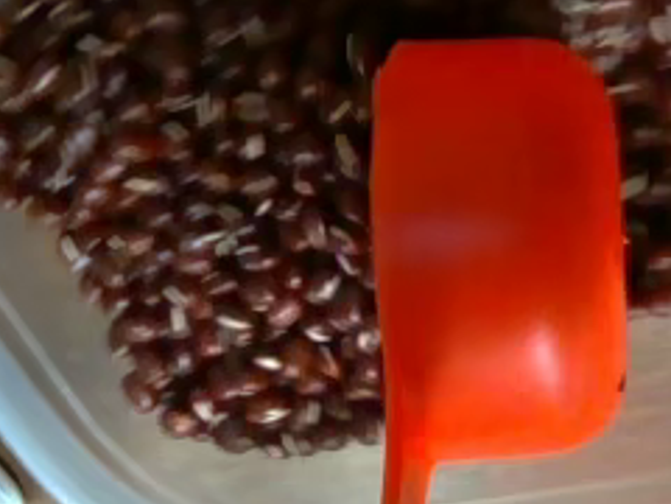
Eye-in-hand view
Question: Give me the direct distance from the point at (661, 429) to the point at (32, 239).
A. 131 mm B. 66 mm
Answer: A

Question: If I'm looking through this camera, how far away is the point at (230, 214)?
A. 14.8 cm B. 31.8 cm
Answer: A

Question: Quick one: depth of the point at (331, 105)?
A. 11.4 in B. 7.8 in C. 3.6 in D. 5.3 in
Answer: D

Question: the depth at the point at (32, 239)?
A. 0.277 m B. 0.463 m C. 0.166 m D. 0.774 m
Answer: C

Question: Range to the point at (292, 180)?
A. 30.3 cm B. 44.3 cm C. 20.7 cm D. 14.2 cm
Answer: D

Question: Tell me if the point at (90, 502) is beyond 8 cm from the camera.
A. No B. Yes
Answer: B

